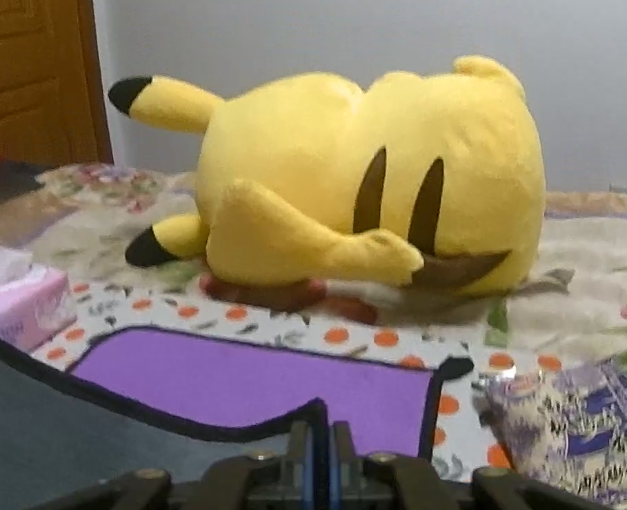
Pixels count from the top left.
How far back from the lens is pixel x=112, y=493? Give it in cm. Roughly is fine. 8 centimetres
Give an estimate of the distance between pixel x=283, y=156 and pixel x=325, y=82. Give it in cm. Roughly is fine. 11 centimetres
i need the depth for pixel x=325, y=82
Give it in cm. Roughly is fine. 54 centimetres
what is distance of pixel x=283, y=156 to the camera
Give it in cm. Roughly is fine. 50 centimetres
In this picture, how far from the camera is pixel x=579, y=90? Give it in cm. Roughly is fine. 129 centimetres
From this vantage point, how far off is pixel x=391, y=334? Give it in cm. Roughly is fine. 42 centimetres
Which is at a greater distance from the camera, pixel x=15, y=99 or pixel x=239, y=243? pixel x=15, y=99
